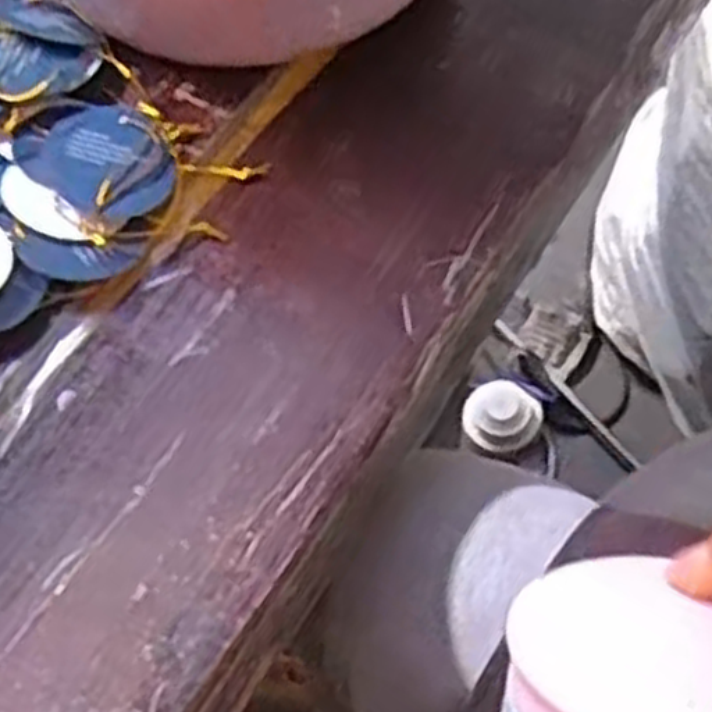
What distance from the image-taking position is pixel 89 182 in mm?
441

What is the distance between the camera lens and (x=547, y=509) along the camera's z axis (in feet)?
1.394

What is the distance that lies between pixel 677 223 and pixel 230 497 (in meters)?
0.597

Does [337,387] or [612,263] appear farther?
[612,263]

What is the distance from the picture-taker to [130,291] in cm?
42.5

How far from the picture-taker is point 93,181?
44.2cm

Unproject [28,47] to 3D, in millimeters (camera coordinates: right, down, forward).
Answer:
(-143, -134, 473)

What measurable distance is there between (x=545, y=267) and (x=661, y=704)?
102.6 centimetres

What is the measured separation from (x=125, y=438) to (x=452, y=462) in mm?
145

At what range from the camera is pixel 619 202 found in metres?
1.140

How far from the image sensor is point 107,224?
0.432 metres

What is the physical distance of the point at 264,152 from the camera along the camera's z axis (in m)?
0.468

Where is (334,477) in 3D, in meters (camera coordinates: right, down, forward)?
(-0.008, 0.044, 0.384)

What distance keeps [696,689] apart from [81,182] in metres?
0.313

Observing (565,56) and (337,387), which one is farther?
(565,56)

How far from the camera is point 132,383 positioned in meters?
0.406

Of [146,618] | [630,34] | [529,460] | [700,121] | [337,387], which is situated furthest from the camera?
[529,460]

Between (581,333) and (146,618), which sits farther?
(581,333)

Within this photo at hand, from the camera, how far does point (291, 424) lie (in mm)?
395

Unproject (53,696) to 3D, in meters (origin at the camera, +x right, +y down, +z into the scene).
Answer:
(-0.100, 0.112, 0.345)

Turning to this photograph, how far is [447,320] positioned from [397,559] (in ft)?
0.314

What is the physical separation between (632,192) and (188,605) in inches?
33.96

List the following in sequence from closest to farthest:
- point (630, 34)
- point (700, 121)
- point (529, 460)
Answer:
point (630, 34) < point (700, 121) < point (529, 460)
